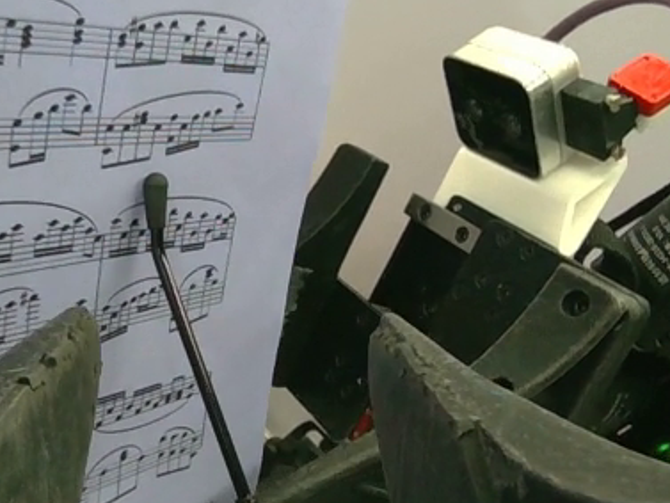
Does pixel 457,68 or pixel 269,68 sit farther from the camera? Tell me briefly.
Pixel 457,68, I'd say.
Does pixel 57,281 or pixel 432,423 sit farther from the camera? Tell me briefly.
Pixel 57,281, I'd say.
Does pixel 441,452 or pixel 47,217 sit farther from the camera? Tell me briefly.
Pixel 47,217, I'd say.
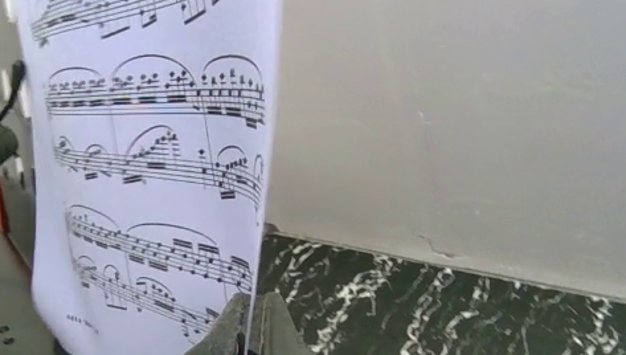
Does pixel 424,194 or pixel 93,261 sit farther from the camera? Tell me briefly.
Pixel 424,194, I'd say.
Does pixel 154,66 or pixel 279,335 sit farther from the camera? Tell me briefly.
Pixel 154,66, I'd say.
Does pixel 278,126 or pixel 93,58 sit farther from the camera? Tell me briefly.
Pixel 278,126, I'd say.
